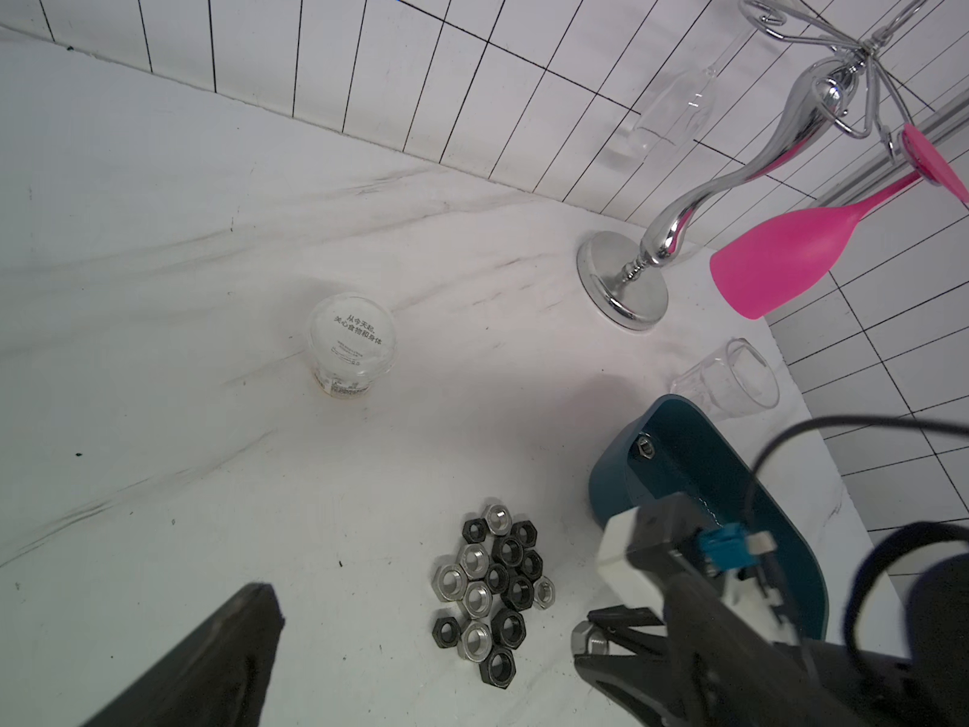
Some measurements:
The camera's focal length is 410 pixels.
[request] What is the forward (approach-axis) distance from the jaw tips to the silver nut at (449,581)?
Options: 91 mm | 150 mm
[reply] 150 mm
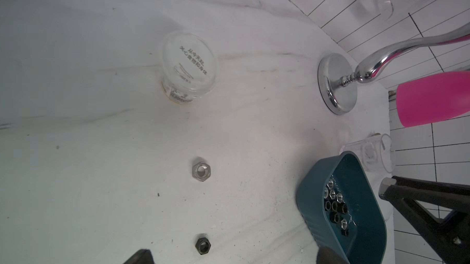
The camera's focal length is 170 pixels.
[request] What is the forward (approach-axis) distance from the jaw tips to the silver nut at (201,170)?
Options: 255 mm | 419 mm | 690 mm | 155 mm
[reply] 155 mm
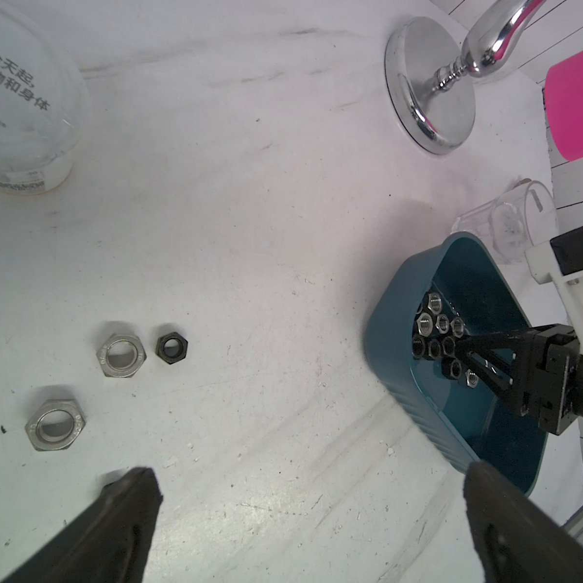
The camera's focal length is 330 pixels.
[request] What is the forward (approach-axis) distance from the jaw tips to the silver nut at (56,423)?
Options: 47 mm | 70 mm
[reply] 70 mm
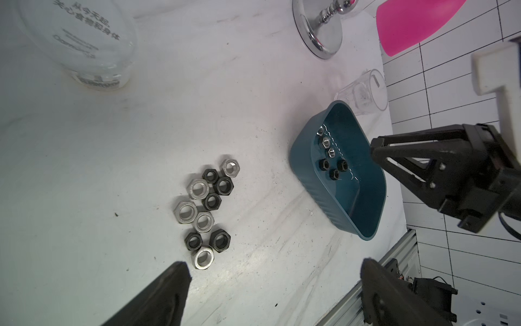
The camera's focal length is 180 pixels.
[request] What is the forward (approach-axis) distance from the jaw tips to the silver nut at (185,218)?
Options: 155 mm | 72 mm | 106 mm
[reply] 106 mm
